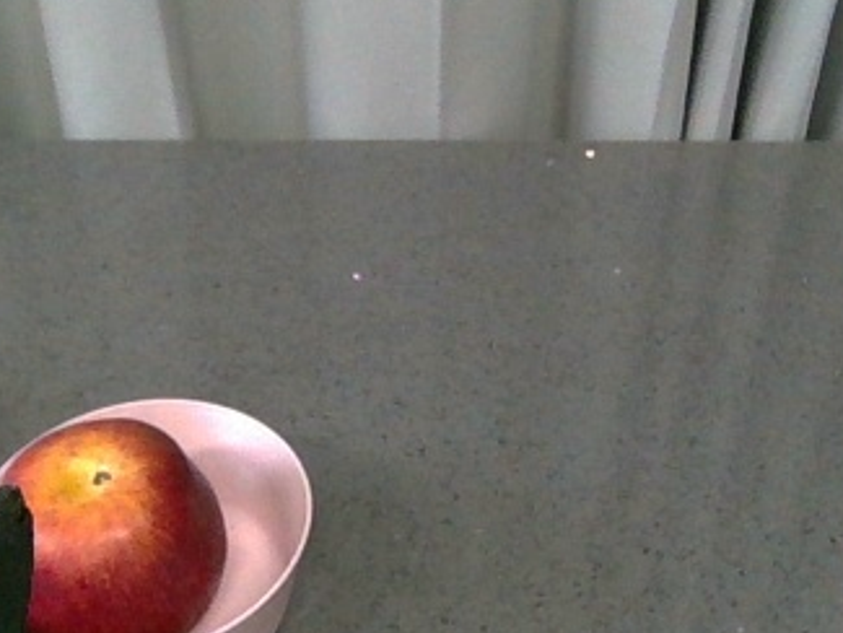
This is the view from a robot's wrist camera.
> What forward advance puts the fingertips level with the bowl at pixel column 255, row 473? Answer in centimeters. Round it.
24 cm.
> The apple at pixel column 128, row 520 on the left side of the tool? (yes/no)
Yes.
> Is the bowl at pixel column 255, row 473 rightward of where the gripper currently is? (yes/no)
No.
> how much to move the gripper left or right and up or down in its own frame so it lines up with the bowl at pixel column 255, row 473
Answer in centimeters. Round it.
Left: 6 cm, down: 20 cm.
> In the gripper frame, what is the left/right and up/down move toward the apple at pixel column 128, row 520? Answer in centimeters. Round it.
Left: 9 cm, down: 16 cm.
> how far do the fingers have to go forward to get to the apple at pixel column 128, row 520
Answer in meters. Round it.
0.17 m.
